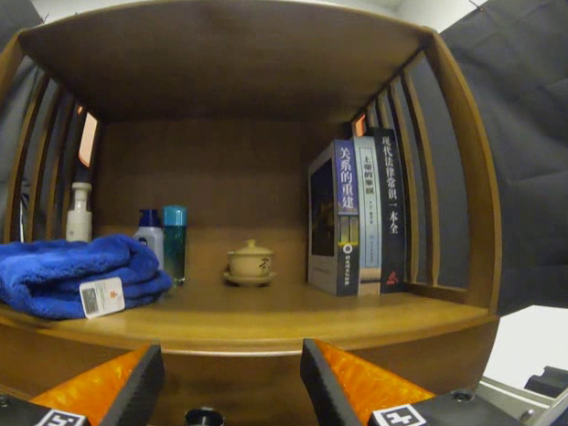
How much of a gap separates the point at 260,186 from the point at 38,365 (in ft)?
1.776

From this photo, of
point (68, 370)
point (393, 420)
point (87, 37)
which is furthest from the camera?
point (87, 37)

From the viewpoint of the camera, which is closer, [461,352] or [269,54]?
[461,352]

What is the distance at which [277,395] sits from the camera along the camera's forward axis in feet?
0.624

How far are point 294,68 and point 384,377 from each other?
0.488m

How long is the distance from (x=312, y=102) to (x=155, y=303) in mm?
502

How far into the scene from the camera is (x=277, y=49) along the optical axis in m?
0.388

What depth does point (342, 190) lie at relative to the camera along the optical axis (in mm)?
436

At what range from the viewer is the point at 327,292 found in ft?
1.457

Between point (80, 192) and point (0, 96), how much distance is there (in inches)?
10.37

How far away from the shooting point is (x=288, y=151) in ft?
2.142

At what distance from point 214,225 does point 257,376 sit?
445mm

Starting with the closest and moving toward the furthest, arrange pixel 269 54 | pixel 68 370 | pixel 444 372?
pixel 68 370, pixel 444 372, pixel 269 54

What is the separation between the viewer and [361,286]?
1.367 ft

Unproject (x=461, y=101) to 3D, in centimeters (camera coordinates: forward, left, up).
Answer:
(30.3, -23.0, 16.1)

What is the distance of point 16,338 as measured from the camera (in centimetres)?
16.1

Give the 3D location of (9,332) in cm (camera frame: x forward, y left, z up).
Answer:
(16.0, 23.9, -12.2)

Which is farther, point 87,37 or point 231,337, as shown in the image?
point 87,37

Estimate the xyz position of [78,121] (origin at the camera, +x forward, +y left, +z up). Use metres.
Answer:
(0.467, 0.397, 0.221)

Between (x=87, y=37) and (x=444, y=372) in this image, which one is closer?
(x=444, y=372)

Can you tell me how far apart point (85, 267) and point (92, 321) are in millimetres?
57

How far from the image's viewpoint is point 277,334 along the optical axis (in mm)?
224

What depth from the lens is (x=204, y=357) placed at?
188mm
